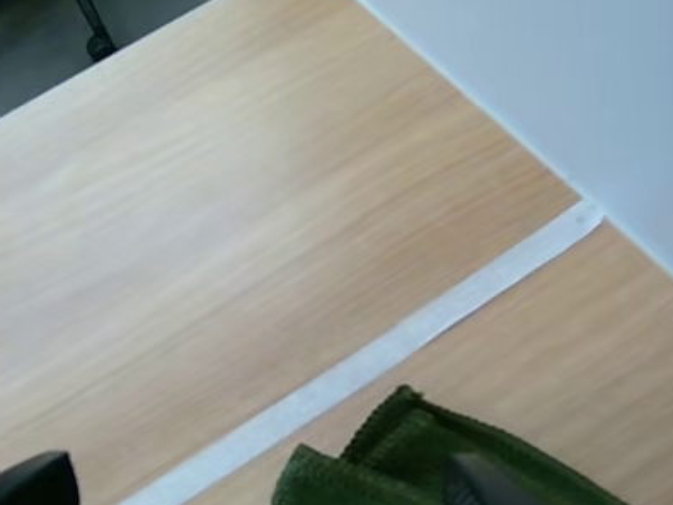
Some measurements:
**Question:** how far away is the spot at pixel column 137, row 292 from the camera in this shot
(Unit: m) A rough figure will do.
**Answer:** Its depth is about 0.25 m.

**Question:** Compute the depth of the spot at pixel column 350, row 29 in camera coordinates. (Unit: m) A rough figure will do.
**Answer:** 0.31 m, roughly.

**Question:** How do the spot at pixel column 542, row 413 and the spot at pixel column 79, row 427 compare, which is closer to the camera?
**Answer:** It looks like the spot at pixel column 542, row 413 is nearer.

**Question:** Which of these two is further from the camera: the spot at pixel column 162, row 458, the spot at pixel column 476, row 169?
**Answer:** The spot at pixel column 476, row 169 is further away.

